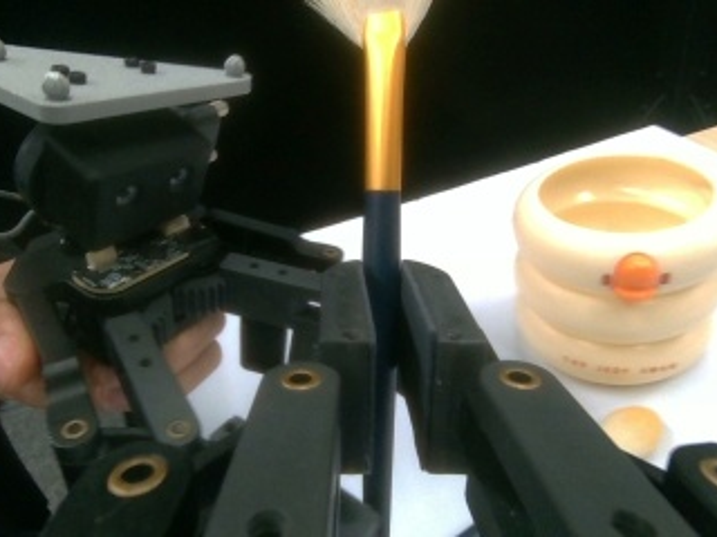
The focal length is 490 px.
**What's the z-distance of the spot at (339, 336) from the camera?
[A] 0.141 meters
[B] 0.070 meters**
B

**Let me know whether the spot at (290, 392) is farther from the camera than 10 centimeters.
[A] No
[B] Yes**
A

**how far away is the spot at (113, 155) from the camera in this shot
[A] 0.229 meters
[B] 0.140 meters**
B

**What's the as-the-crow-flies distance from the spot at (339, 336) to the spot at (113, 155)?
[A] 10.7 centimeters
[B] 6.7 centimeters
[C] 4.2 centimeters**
A

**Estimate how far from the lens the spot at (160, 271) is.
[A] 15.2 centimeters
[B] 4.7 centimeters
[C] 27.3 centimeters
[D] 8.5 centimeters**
A

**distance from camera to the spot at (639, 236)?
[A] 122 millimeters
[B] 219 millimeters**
B

